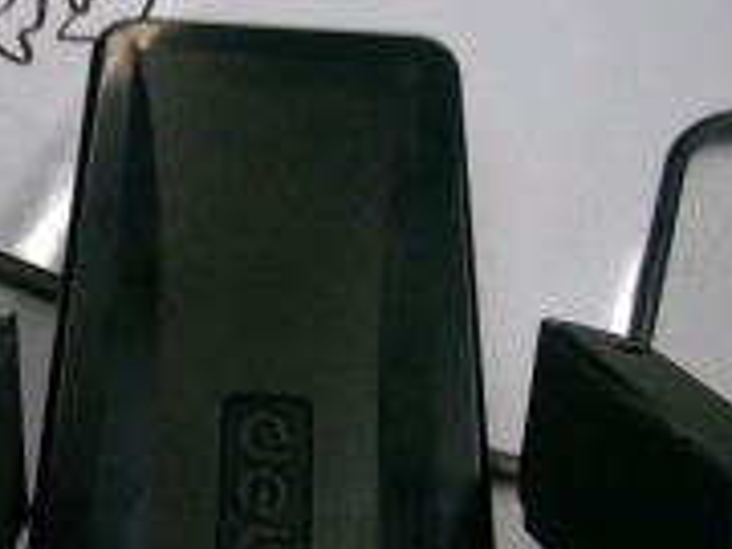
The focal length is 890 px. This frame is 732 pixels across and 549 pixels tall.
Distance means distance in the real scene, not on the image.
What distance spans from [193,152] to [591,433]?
0.051 metres

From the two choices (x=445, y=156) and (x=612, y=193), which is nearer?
(x=445, y=156)

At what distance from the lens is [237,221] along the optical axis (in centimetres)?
9.6

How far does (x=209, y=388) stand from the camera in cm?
8.7

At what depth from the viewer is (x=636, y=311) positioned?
0.151 meters

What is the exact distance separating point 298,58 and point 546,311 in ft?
0.205

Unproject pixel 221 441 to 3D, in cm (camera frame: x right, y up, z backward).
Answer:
(-1.4, -1.6, -8.5)

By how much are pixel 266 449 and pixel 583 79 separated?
0.114 m

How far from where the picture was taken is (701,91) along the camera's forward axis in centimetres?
17.8

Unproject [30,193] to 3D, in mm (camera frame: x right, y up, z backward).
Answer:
(-55, 13, -138)

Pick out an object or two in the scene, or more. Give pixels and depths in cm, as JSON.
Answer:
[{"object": "black eraser", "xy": [262, 429], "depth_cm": 8.6}]

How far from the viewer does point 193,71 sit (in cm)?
10.4

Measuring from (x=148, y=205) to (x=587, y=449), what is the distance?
0.051 metres

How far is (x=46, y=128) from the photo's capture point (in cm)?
14.5

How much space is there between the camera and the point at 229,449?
0.277 ft

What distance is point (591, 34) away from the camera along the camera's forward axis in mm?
180

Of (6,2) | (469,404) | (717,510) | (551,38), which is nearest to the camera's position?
(717,510)

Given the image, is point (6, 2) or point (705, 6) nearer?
point (6, 2)
